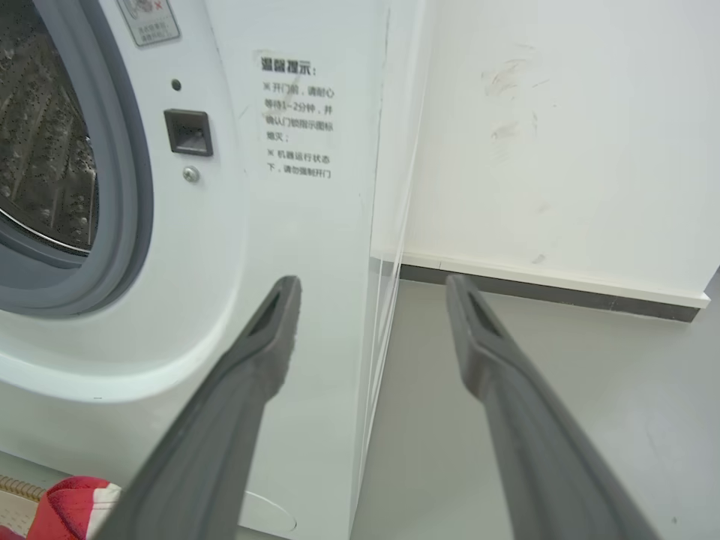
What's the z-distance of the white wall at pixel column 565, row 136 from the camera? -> Depth: 0.675 m.
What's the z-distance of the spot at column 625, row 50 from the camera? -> Depth: 0.585 m.
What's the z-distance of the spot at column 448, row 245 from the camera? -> Depth: 0.852 m.
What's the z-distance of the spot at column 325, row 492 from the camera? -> Depth: 0.345 m.
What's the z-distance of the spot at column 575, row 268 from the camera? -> Depth: 0.805 m.
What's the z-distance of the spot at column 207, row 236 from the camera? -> Depth: 0.225 m.
